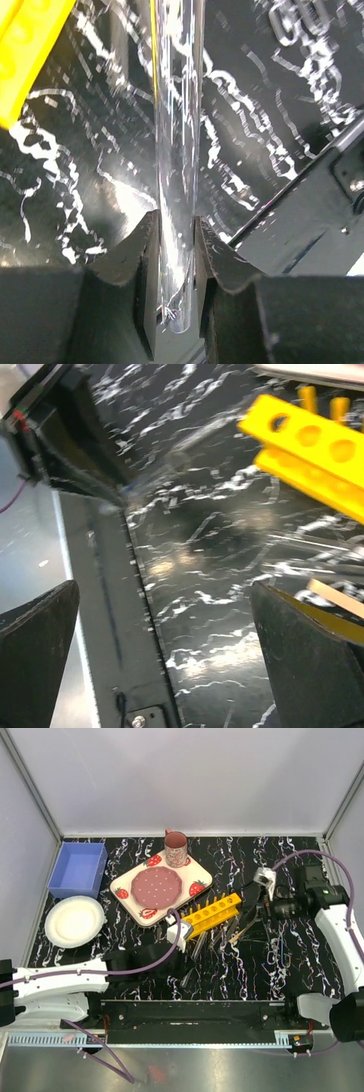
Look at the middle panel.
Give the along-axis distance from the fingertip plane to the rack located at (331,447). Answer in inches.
Depth-wise, along the approach, the rack located at (331,447) lies in front of the fingers by 5.8 in.

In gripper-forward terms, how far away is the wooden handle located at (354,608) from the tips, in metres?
Only counting the approach direction, the wooden handle located at (354,608) is forward of the fingertip plane by 0.062 m.

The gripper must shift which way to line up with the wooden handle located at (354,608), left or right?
Compared with the jaws, the wooden handle located at (354,608) is off to the right.

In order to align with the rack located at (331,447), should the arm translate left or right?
In the photo, the rack located at (331,447) is found to the right of the gripper.

